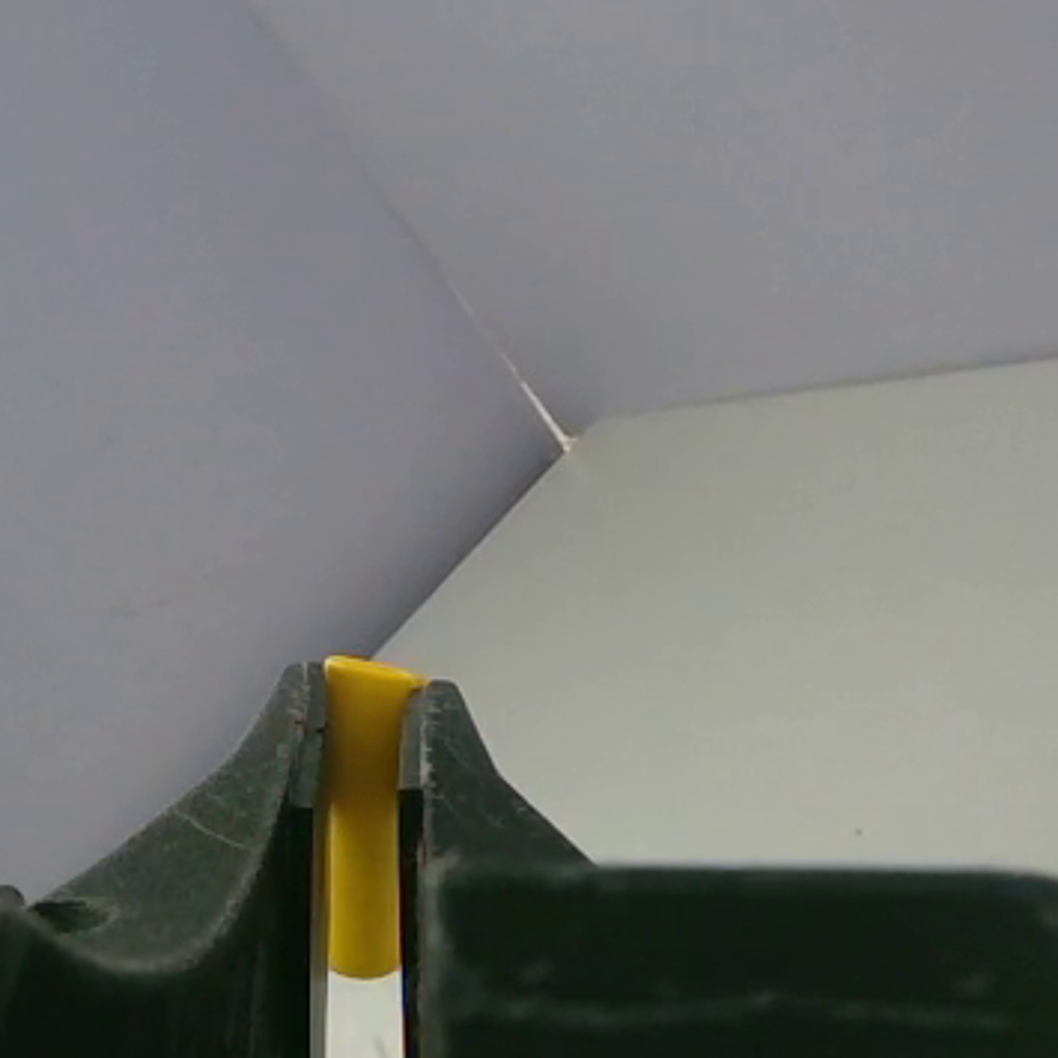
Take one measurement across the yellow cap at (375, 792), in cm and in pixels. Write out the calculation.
Real size ≈ 4.3 cm
Opposite edges: (375, 663), (375, 976)
Size in pixels = 976 - 663 = 313 px
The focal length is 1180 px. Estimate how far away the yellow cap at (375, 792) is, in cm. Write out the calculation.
Depth = focal length · real size / size in pixels = 1180 · 4.3 / 313 = 16.2 cm
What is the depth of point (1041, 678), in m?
0.485
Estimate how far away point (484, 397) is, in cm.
101.5
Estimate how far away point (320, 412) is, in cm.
93.2
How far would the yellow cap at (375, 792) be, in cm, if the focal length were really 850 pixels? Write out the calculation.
Depth = focal length · real size / size in pixels = 850 · 4.3 / 313 = 11.7 cm
